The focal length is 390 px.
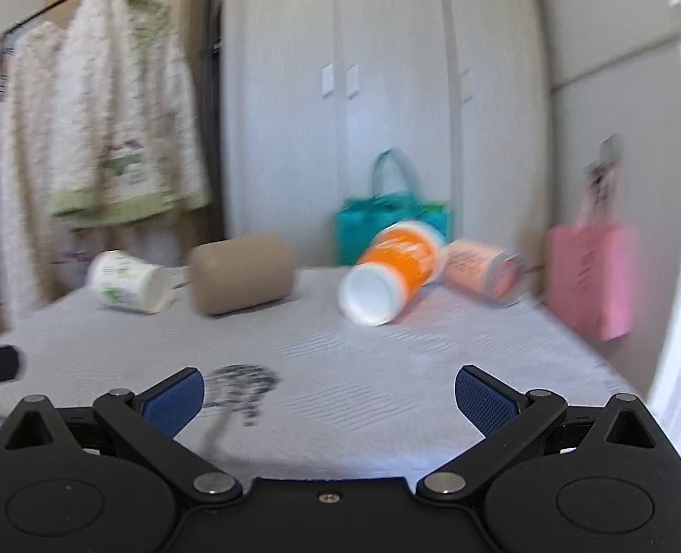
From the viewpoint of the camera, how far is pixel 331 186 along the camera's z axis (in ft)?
3.680

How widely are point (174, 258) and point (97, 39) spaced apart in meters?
0.716

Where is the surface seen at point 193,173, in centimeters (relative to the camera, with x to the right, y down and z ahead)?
(-42.0, -29.7, 103.6)

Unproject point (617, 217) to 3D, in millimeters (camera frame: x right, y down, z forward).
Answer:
(698, -151, 792)

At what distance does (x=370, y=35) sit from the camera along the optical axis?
1.007m

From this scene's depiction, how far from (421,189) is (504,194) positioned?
11.03 inches

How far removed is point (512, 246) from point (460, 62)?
0.614 metres

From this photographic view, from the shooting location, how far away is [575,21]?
82.7cm

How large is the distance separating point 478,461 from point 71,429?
0.286ft

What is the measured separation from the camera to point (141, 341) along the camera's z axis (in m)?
0.323

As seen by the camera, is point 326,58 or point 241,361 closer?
point 241,361

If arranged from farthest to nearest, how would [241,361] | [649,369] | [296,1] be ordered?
[296,1], [649,369], [241,361]

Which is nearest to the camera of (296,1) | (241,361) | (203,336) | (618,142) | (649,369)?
(241,361)

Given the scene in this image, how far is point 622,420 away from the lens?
0.072m

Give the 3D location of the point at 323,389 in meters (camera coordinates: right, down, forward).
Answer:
(-0.011, 0.078, 0.260)

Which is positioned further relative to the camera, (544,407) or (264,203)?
(264,203)

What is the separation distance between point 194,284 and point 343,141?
0.829 metres

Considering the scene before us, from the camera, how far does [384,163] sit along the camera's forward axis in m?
1.101

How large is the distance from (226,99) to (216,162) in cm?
25.1

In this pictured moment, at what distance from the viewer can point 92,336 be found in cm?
32.6

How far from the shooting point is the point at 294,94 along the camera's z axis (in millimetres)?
1047

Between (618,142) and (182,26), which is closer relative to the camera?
(618,142)

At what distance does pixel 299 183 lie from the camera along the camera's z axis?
1.116 m
